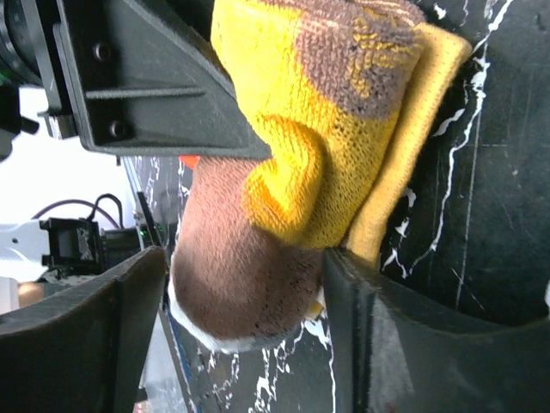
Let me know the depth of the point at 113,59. 5.7 inches
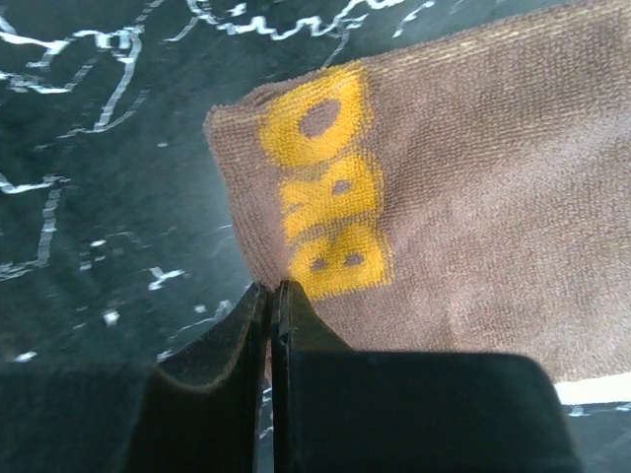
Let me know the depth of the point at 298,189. 5.3 inches
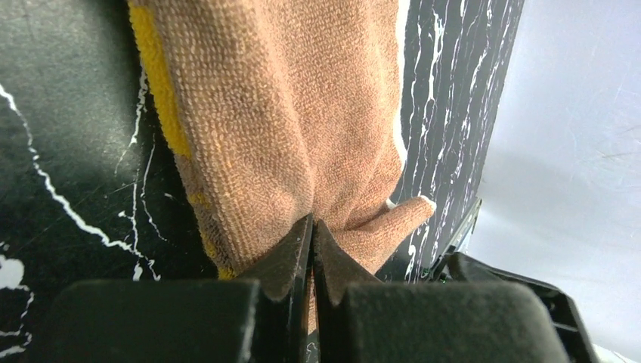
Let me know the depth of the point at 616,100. 20.5 inches
